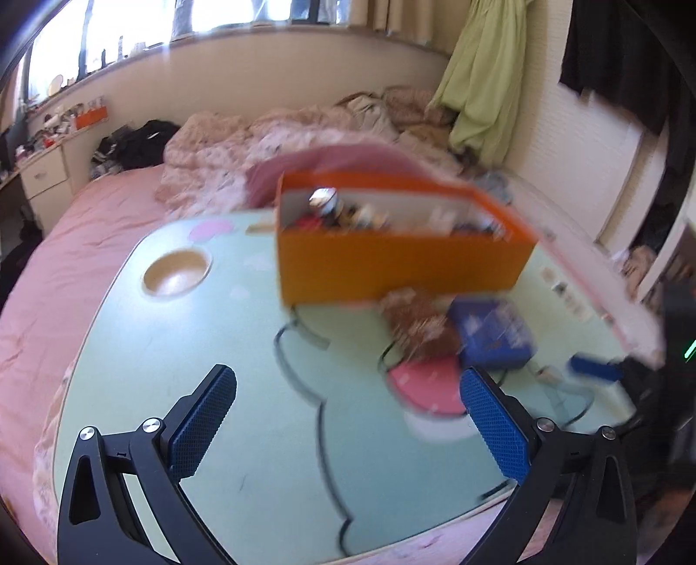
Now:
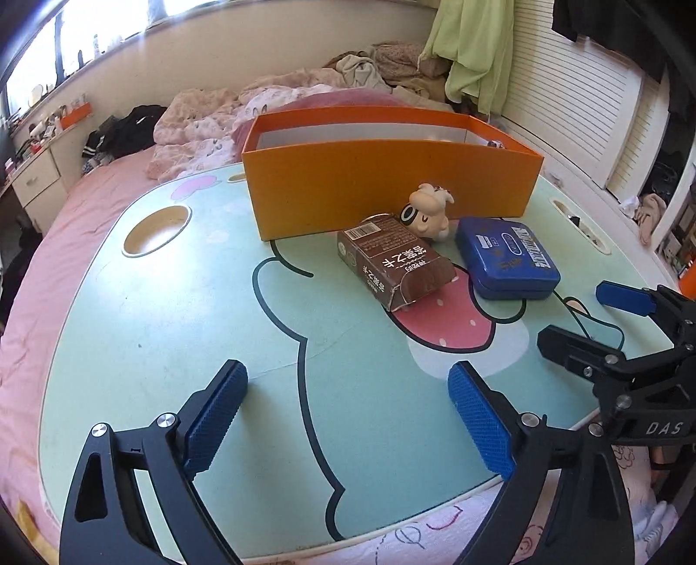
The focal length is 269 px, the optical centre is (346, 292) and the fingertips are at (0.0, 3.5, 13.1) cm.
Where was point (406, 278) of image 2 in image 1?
[408, 351]
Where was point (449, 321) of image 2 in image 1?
[440, 390]
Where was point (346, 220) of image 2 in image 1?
[360, 294]
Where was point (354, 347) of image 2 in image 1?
[363, 411]
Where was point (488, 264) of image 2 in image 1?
[474, 342]
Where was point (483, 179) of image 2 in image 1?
[478, 261]
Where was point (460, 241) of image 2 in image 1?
[454, 320]
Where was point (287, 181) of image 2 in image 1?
[311, 259]
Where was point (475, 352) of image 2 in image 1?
[459, 416]
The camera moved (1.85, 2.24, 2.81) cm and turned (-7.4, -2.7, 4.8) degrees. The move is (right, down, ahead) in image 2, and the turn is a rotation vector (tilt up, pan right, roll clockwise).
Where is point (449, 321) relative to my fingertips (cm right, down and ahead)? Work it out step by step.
Same point in image 1: (440, 390)
Lens distortion: too large to triangulate
Depth ≈ 14.1 cm
Right of the camera ≈ 5.7 cm
Down from the camera ≈ 1.6 cm
Offset = (right, down, depth) - fingertips = (5.7, 1.6, 14.1) - (0.0, 3.5, 13.1) = (5.7, -1.9, 1.0) cm
Between the fingers? no
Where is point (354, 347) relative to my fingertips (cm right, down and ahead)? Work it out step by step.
Same point in image 1: (363, 411)
Lens distortion: small
With the camera's turn undone = (363, 411) rotated by (7.4, 2.7, -4.8) degrees = (383, 370)
Parallax in x = 383 - 354 = 29 px
Pixels from centre = 383 - 346 = 37 px
Depth = (focal length * move right - pixels from centre * move ahead) / parallax = (269 * 1.85 - 37 * 2.81) / 29 = (497.65 - 103.97) / 29 = 393.68 / 29 = 13.6 cm
Right of the camera = (x - centre x) * depth / focal length = (354 - 346) * 13.6 / 269 = 0.4 cm
Down from the camera = (y - centre y) * depth / focal length = (347 - 292) * 13.6 / 269 = 2.8 cm
Offset = (right, down, depth) - fingertips = (0.4, 2.8, 13.6) - (0.0, 3.5, 13.1) = (0.4, -0.7, 0.5) cm
Between the fingers? maybe
